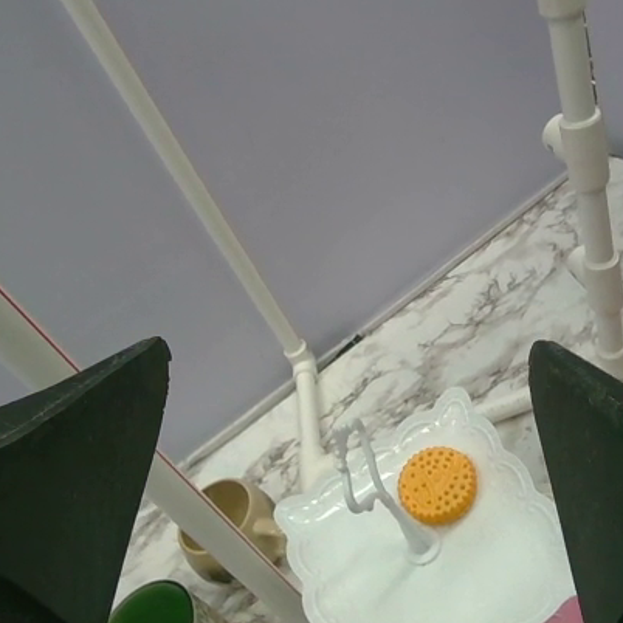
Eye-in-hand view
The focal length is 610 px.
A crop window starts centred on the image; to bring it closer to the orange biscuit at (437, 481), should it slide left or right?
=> right
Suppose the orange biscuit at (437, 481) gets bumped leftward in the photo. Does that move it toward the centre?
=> yes
